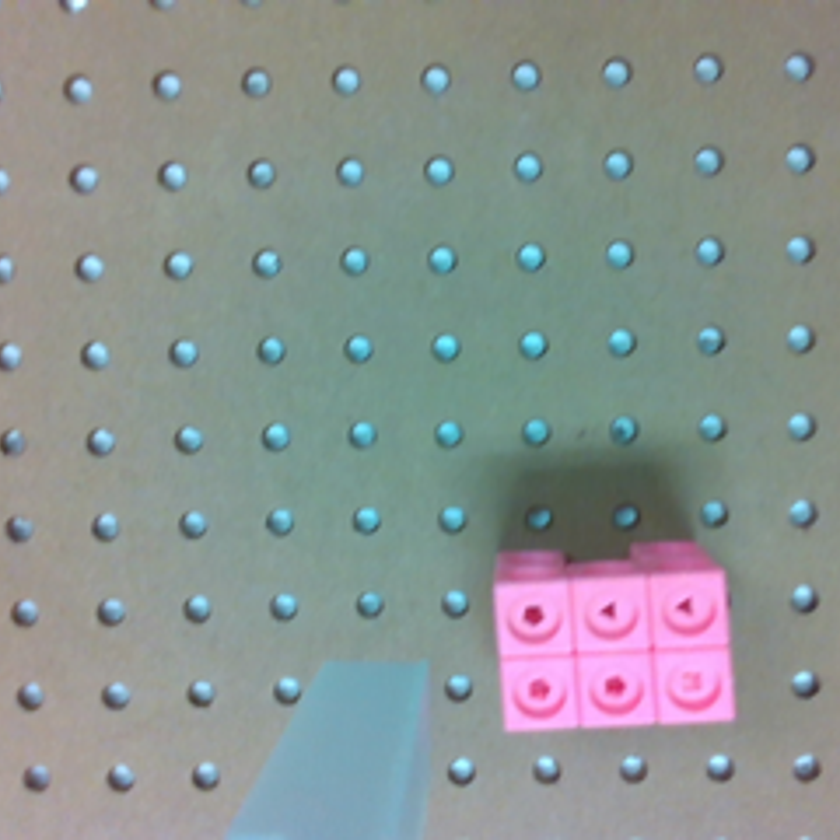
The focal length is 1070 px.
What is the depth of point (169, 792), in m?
0.322
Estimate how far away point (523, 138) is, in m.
0.304
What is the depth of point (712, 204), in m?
0.304
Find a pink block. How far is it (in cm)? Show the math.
Position in the image: (540, 684)
Edge pixels: (502, 696), (575, 692)
Size in pixels = √((575 - 502)² + (696 - 692)²) = 73 px
True size ≈ 1.9 cm
Distance from the camera = focal length × true size / size in pixels = 1070 × 1.9 / 73 = 27.8 cm
